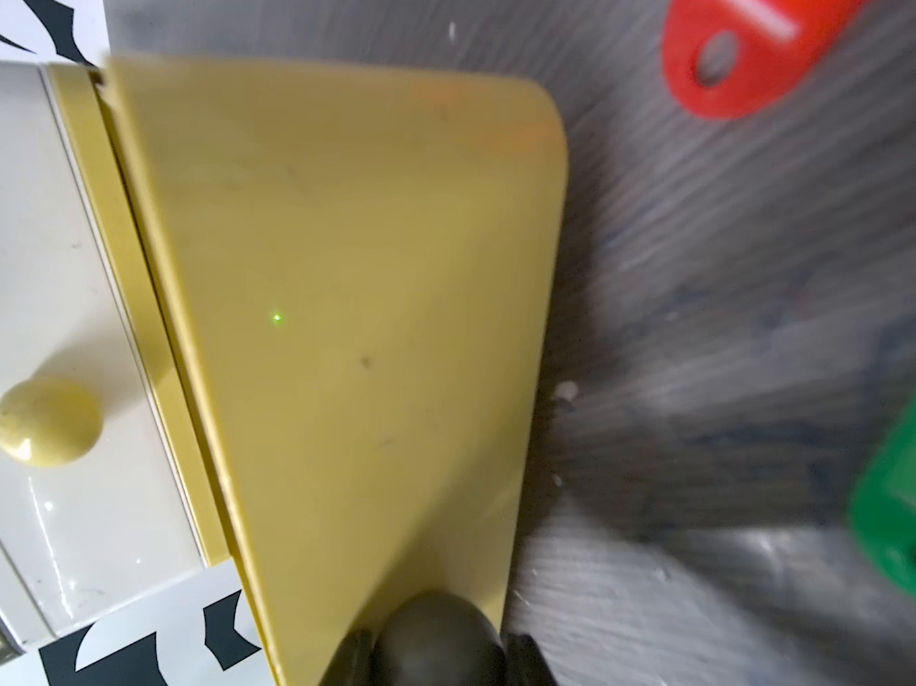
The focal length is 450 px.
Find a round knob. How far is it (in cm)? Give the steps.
Location: (49, 414)
Edge pixels: (47, 376), (47, 466)
Size in pixels = 466 - 376 = 90 px
Physical size ~ 2.9 cm
Distance from the camera = focal length * physical size / size in pixels = 450 * 2.9 / 90 = 14.5 cm
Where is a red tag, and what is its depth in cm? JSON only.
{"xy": [782, 26], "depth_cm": 5.5}
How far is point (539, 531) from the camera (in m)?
0.13
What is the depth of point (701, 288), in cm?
7.4
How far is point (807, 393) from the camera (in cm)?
6.6
